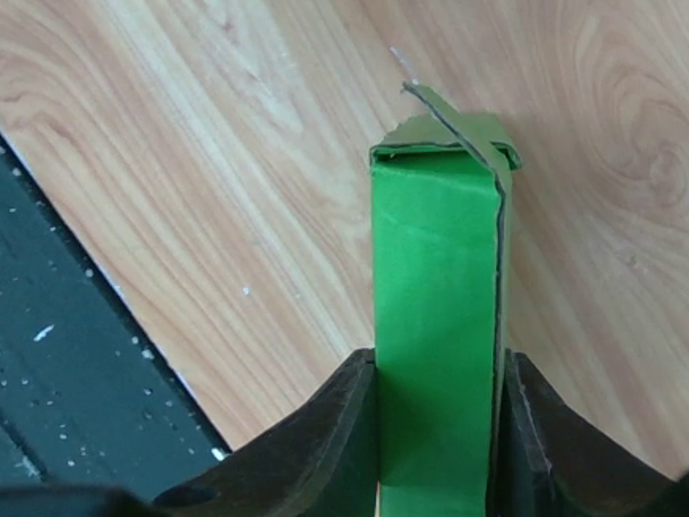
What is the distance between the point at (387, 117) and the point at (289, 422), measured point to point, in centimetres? 11.8 centimetres.
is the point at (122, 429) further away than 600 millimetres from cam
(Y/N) N.
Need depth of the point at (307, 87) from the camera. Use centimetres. 20.0 centimetres.
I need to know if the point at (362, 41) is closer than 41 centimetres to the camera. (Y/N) Y.
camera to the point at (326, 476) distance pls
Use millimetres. 78 millimetres.
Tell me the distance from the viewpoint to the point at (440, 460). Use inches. 5.1 inches.
